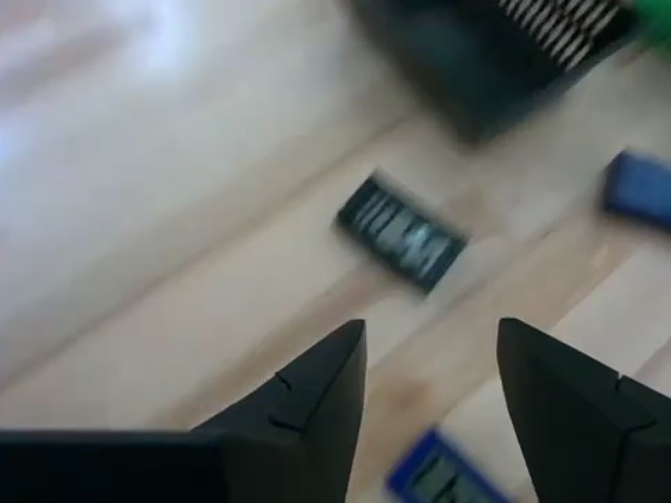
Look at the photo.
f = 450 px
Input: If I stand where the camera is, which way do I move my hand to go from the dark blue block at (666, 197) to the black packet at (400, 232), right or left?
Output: Left.
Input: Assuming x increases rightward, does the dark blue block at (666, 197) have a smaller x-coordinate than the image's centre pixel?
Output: No.
